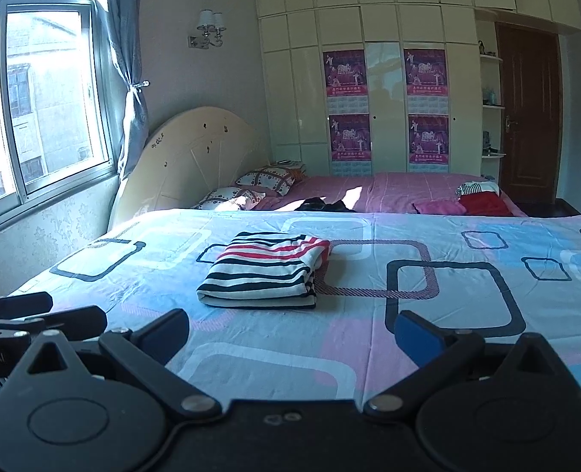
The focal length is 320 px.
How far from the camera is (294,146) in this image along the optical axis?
314.9 centimetres

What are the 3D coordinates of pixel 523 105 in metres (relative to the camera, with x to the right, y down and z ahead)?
(2.573, -1.456, 2.616)

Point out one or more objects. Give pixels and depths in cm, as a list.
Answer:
- wardrobe (387, 97): 268.7 cm
- pink sheet (387, 191): 196.2 cm
- door (528, 118): 264.8 cm

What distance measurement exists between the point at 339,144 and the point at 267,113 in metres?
0.795

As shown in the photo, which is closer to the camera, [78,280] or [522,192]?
[78,280]

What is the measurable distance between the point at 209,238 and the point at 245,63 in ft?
7.443

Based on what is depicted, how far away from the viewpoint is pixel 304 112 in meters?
2.986

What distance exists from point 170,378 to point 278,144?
10.769ft

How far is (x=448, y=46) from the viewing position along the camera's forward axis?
2.281 m

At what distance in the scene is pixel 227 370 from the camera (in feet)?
1.413

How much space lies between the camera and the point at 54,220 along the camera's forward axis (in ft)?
3.578

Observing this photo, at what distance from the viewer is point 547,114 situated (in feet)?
8.320

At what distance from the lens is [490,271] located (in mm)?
589

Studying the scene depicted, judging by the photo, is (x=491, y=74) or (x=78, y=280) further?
(x=491, y=74)

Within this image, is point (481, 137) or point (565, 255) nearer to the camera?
point (565, 255)

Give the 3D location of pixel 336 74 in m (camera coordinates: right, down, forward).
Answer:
(0.434, -1.531, 2.727)

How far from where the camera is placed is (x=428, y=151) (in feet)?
9.089

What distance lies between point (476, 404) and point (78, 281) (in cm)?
88.9
